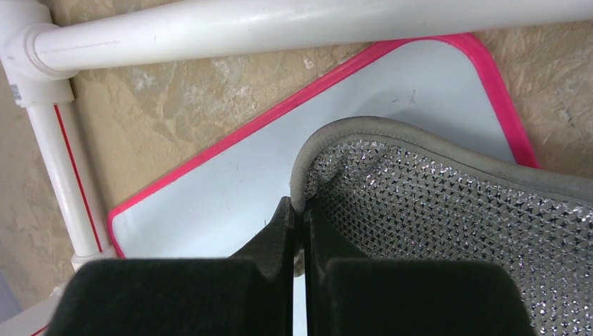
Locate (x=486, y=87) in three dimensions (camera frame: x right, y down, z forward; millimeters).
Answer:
(67, -29, 107)

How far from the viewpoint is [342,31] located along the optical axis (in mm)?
112

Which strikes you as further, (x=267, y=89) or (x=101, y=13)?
(x=101, y=13)

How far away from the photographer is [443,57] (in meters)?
0.111

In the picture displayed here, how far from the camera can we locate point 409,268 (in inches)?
1.28

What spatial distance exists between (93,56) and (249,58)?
0.327 ft

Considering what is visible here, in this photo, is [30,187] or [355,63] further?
[30,187]

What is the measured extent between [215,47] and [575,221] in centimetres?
15.2

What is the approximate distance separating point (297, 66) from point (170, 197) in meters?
0.133

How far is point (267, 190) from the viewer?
171mm

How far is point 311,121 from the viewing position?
146 millimetres

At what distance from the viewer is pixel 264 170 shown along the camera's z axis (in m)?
0.167

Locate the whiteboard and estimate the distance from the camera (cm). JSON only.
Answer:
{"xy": [231, 190], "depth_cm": 18.5}

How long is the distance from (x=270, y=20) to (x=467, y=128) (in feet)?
0.282

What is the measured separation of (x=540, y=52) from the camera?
0.098m

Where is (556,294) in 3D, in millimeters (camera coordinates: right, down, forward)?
(89, 43, 102)

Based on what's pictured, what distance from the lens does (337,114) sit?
138 millimetres
